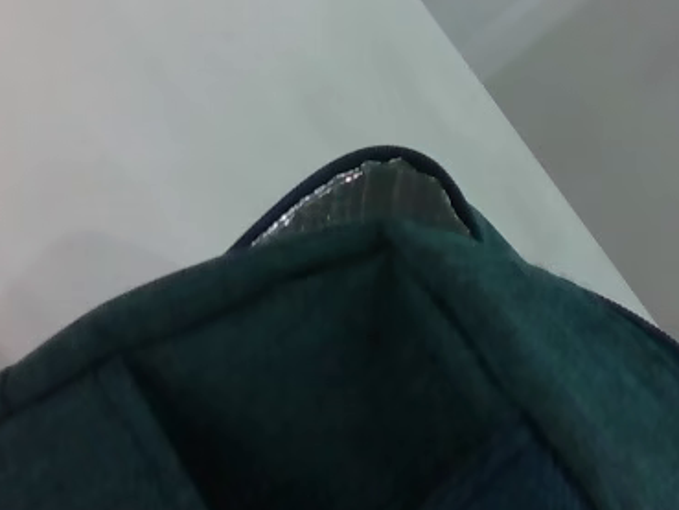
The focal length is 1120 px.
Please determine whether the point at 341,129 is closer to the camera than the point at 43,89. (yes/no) no
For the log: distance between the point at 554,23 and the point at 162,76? 114.1 centimeters
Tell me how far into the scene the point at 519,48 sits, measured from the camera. 160.4 centimeters
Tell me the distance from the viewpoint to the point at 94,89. 49.3 centimeters
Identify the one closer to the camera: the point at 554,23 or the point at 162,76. the point at 162,76
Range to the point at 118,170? 47.4 centimeters
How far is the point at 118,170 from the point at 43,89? 4.4 centimeters
